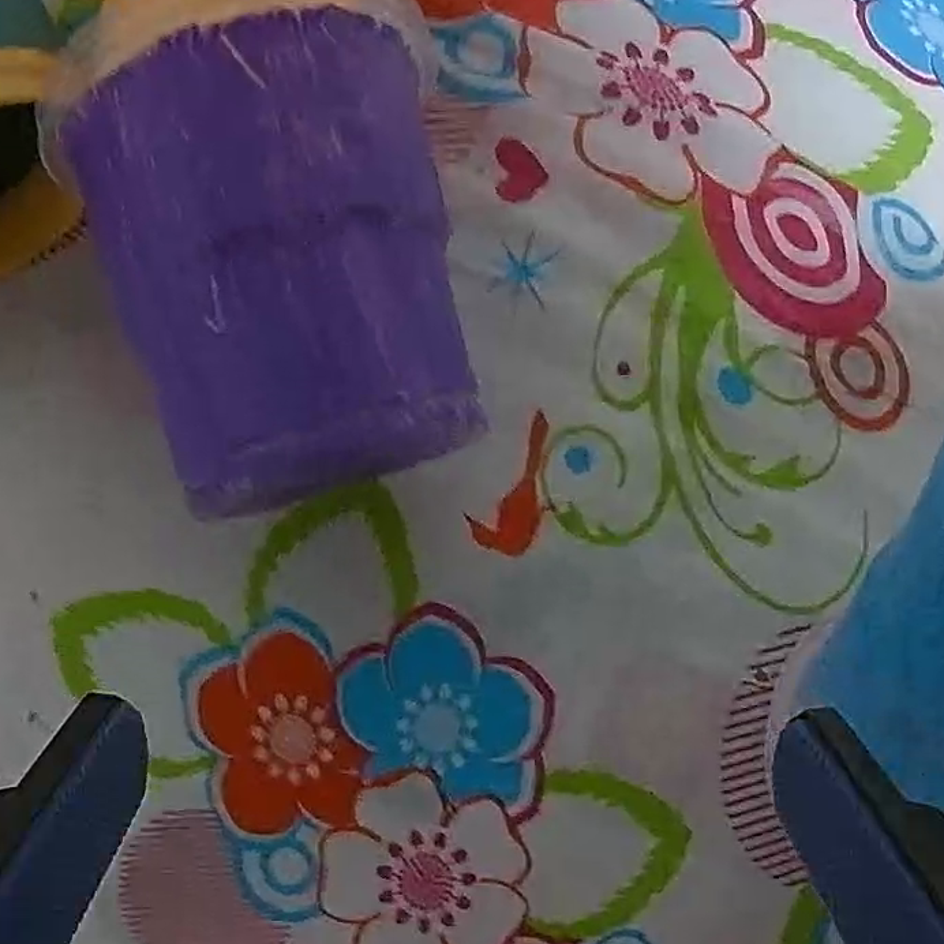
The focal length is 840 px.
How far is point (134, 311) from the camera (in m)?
0.126
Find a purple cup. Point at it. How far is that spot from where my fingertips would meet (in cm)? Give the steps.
Where the fingertips would meet: pixel (451, 689), depth ≈ 13.1 cm
Purple cup: pixel (253, 171), depth ≈ 11.4 cm
Ahead = object depth - fingertip depth = 11.4 - 13.1 = -1.7 cm
Right of the fingertips ≈ -2.9 cm
Down from the fingertips ≈ -7.8 cm
Distance = √(ahead² + right² + down²) = √((-1.7)² + (-2.9)² + (-7.8)²) = 8.5 cm
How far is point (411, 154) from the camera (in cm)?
12.8
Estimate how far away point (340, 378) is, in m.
0.119
